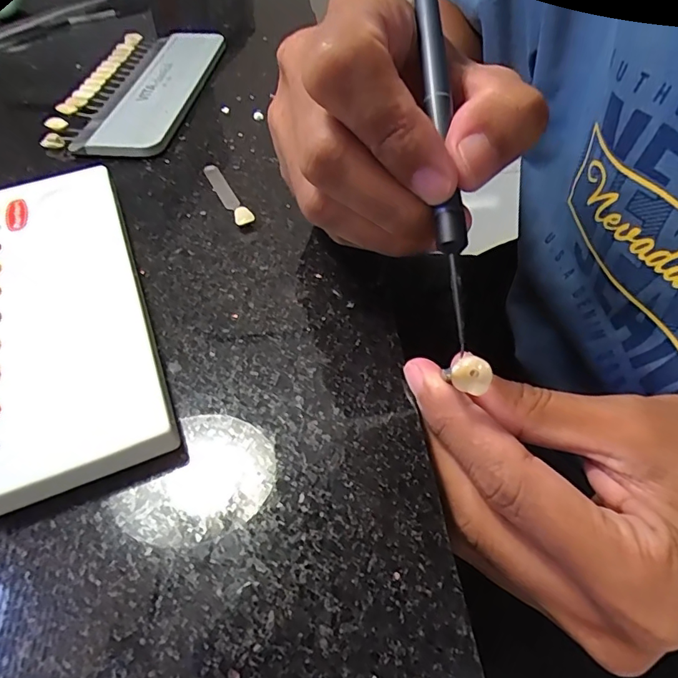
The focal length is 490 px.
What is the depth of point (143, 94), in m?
0.29
